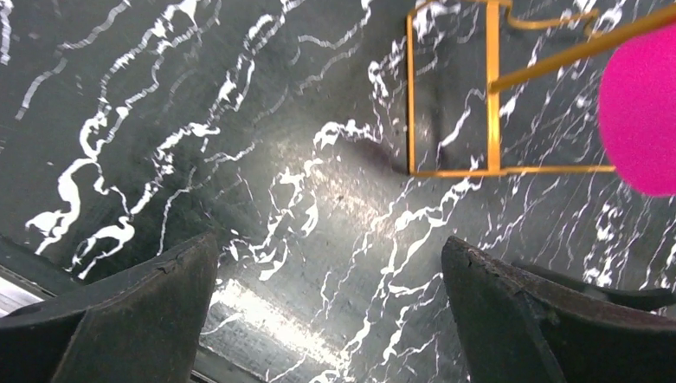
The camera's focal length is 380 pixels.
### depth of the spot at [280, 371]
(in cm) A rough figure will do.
32

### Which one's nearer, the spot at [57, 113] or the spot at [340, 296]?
spot at [57, 113]

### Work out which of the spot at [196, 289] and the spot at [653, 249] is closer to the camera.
spot at [196, 289]

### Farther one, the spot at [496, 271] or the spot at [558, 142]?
spot at [558, 142]

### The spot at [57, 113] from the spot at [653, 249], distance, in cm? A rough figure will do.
63

